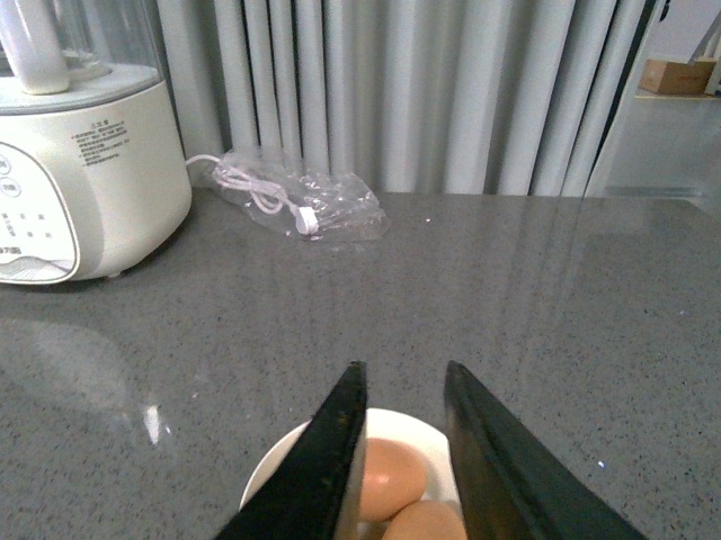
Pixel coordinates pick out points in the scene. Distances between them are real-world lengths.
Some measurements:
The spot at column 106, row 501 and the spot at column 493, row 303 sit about thirty-four centimetres from each other.
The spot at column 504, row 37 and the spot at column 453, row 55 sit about seven centimetres from each other.
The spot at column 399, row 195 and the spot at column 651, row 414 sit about forty-three centimetres from each other.
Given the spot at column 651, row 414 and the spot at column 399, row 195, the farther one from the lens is the spot at column 399, row 195.
